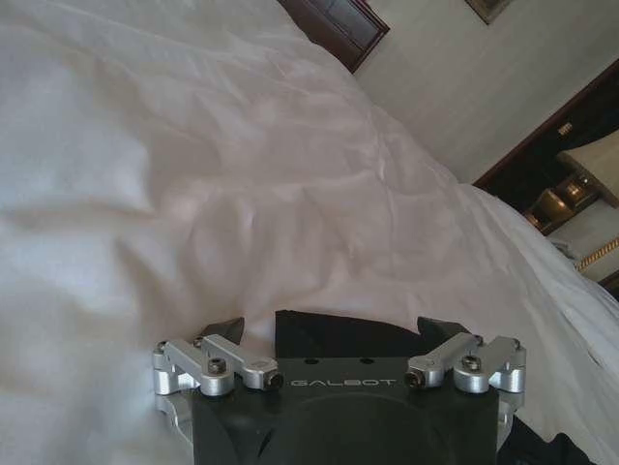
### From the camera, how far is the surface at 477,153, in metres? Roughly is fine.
3.45 metres

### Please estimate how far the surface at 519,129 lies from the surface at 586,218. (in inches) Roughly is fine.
51 inches

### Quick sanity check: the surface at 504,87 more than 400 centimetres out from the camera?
no

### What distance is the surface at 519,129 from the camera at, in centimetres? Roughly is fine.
331 centimetres

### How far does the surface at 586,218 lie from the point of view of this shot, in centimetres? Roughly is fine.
233 centimetres

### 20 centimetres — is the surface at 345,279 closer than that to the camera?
no

